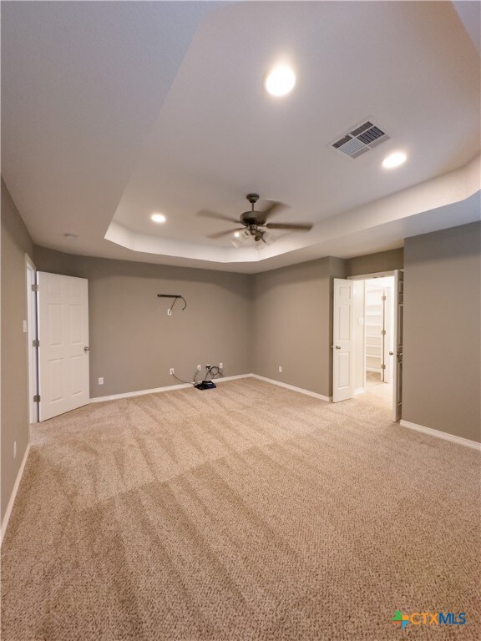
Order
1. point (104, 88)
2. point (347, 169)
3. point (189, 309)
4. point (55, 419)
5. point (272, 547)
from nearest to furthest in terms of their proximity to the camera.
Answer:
point (104, 88)
point (272, 547)
point (347, 169)
point (55, 419)
point (189, 309)

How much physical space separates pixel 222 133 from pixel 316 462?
3.10 meters

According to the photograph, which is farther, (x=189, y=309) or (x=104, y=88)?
(x=189, y=309)

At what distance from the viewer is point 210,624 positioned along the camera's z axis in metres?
1.27

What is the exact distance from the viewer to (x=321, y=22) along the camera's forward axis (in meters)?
1.19

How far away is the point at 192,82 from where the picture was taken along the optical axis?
1.47m

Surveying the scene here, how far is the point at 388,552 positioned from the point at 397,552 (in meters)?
0.05

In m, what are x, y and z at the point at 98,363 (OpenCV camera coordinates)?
(-2.52, 0.76, 4.57)

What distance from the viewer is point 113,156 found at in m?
1.74

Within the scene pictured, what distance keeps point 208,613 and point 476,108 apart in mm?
3368

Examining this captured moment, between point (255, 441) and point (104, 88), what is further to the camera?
point (255, 441)

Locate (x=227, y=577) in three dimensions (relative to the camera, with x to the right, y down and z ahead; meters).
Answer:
(-0.08, 1.49, 1.50)

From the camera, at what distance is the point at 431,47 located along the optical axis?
1.30 meters

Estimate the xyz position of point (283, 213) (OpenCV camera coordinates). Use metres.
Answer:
(0.57, -1.42, 3.41)

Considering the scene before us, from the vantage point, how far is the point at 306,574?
1521 millimetres

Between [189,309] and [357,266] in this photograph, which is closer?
[357,266]

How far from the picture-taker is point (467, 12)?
1024 millimetres

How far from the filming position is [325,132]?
1.89 metres

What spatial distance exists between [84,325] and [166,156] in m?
3.25

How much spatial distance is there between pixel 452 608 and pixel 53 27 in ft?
10.5

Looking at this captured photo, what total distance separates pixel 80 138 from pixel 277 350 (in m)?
4.83

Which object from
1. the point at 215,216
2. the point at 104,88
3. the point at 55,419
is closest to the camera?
the point at 104,88

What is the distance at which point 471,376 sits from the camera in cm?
298
